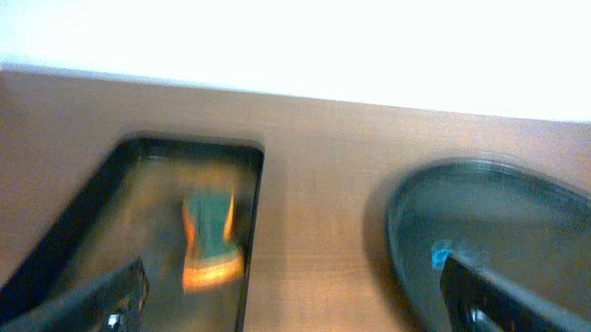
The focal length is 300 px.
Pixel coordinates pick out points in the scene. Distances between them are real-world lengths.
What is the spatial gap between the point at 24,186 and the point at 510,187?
2.130ft

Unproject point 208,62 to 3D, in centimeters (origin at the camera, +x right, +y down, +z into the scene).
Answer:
(-17.3, -20.5, 58.5)

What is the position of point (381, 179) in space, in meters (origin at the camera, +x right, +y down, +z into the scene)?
(0.123, 0.018, 0.433)

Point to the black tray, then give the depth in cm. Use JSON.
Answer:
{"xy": [517, 207], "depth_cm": 41.4}

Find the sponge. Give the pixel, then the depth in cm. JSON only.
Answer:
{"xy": [211, 235], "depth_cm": 28.8}

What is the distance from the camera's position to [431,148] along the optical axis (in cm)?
51.1

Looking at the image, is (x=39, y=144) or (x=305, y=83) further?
(x=305, y=83)

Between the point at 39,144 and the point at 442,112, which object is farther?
the point at 442,112

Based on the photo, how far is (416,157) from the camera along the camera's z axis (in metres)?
0.49

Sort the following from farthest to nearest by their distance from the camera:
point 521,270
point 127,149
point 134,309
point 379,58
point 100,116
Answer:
point 379,58 → point 100,116 → point 127,149 → point 521,270 → point 134,309

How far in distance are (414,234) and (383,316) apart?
11.5 cm

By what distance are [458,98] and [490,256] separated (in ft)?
1.37

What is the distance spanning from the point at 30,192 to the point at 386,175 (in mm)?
452

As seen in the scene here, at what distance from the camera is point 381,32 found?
22.00 inches

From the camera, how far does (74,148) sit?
1.342 feet

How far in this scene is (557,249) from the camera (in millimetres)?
363

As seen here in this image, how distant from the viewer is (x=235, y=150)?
41.6 cm

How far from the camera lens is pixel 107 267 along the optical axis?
0.28 m

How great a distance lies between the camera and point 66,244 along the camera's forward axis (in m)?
0.28
